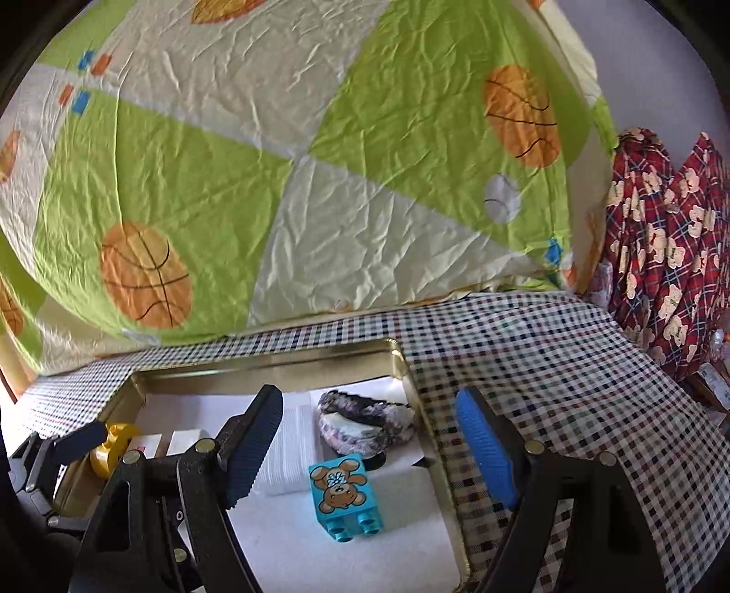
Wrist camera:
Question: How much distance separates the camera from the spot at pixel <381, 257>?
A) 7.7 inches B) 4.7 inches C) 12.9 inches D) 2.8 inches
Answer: C

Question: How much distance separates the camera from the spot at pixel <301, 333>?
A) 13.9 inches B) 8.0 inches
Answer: A

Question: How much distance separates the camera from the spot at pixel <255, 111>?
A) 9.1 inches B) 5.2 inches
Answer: A

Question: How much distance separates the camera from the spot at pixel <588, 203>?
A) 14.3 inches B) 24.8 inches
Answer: A

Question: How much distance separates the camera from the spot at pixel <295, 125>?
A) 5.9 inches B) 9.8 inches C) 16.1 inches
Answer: B

